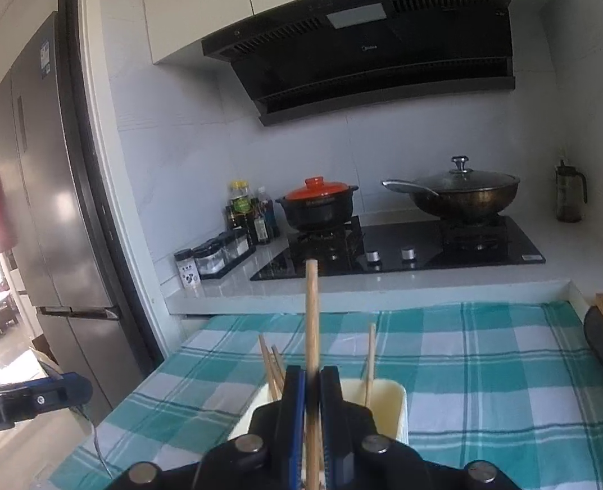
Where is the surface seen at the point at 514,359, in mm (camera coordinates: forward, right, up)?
(459, 345, -177)

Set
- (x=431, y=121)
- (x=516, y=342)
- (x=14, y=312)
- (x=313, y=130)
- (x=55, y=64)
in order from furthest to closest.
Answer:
(x=14, y=312) → (x=313, y=130) → (x=431, y=121) → (x=55, y=64) → (x=516, y=342)

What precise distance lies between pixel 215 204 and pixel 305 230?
40.7cm

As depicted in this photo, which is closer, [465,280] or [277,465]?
[277,465]

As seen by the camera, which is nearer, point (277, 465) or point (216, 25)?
point (277, 465)

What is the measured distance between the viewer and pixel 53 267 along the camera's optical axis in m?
1.078

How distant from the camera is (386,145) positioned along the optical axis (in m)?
1.157

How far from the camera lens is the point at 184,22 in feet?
2.837

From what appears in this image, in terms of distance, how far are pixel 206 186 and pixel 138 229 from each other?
36.7cm

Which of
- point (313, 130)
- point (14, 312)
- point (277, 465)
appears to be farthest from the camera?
point (14, 312)

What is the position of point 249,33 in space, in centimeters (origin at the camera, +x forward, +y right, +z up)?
(83.3, -14.6, 59.8)

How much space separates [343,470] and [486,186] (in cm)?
81.7

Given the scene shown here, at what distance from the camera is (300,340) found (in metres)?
0.683

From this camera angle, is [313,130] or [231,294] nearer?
[231,294]

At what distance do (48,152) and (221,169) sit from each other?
66.0cm

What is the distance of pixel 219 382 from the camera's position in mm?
596

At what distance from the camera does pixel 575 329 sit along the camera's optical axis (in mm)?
473

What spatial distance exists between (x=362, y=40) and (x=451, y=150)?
1.547ft

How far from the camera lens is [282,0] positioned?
756 millimetres

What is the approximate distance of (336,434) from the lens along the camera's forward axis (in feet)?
0.252

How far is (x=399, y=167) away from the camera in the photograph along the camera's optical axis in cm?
116.6

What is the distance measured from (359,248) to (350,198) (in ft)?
0.488

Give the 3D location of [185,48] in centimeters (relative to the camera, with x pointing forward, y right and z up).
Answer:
(91.3, -35.9, 62.2)
